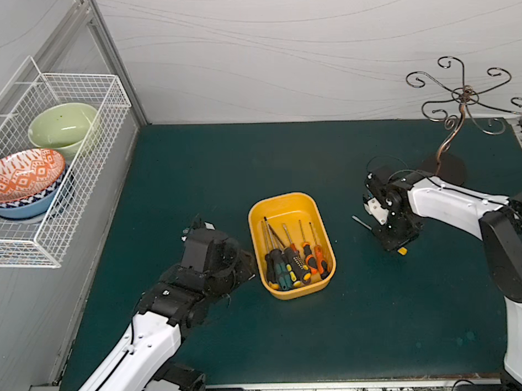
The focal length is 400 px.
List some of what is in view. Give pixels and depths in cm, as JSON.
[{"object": "black yellow handle screwdriver", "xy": [271, 256], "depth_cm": 92.0}, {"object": "orange black grip screwdriver", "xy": [321, 267], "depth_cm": 90.6}, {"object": "green handle screwdriver", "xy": [277, 260], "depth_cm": 90.9}, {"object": "black yellow dotted screwdriver", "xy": [298, 264], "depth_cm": 89.0}, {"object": "black cable", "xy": [453, 387], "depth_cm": 76.1}, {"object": "orange patterned bowl", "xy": [23, 175], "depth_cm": 65.1}]
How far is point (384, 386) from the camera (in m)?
0.78
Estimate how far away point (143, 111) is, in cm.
121.7
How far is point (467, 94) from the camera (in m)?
0.84
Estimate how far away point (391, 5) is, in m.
0.98
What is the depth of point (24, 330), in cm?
76.2
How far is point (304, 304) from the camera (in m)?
0.89
